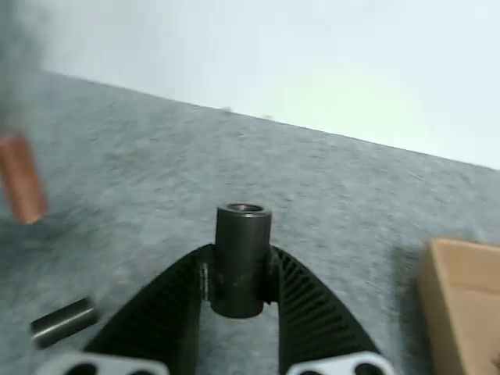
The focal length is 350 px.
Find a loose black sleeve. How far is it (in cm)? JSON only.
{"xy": [63, 322], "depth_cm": 21.1}
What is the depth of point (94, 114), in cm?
47.0
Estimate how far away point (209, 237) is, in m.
0.29
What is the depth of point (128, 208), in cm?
31.3
